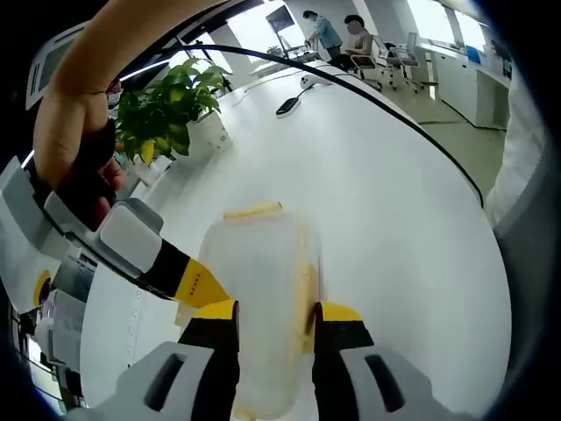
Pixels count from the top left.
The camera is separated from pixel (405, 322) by 11.9 centimetres.
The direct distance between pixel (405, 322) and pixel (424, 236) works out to 9.4 centimetres.
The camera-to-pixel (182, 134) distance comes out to 38.6 centimetres.
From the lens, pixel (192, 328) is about 6.8 centimetres away.
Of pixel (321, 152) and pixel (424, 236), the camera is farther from pixel (321, 152).
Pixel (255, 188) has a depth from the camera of 31.7 centimetres.
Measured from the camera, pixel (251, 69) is 287.9 centimetres away.
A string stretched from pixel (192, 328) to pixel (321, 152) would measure 31.3 centimetres.
